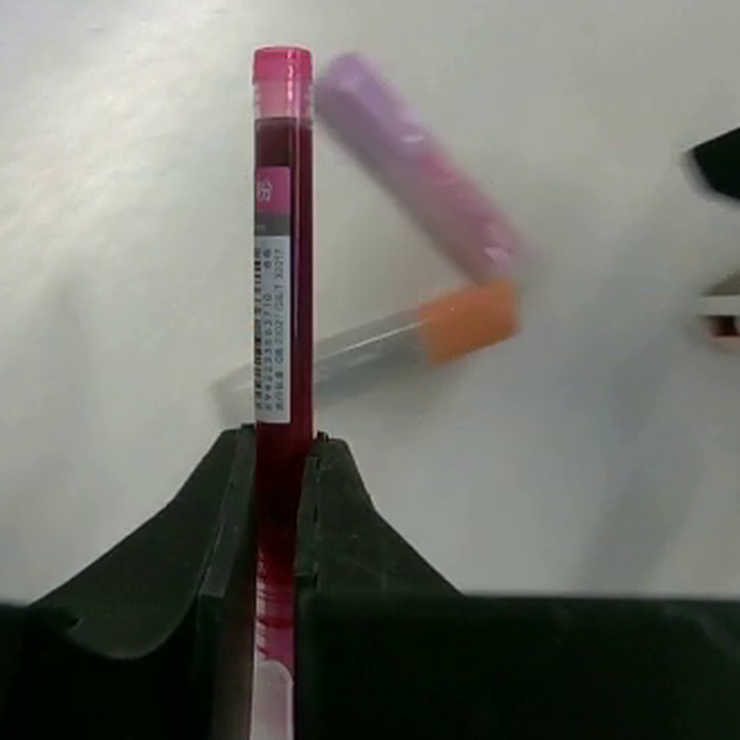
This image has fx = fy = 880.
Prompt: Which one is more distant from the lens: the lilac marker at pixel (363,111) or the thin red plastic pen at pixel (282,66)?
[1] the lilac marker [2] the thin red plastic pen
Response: 1

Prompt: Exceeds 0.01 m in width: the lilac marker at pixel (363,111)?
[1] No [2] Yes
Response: 2

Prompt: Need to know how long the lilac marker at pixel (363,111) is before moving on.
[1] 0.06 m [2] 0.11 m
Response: 2

